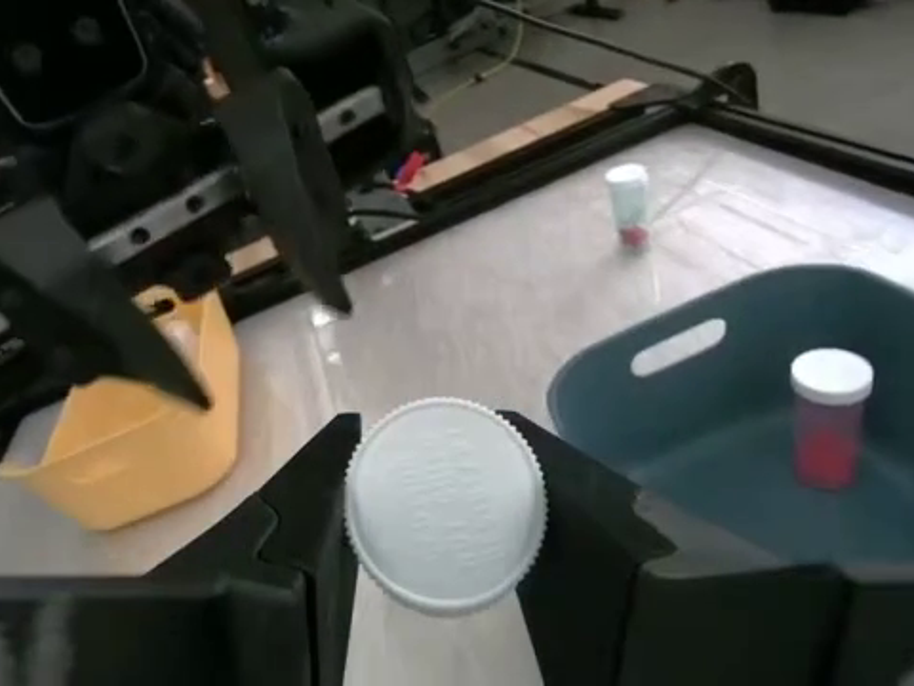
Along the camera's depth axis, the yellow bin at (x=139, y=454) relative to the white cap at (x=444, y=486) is farther.
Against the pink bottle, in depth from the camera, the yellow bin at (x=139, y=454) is farther.
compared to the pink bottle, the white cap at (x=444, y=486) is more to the left in this shot.
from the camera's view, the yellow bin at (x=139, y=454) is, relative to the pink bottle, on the left.
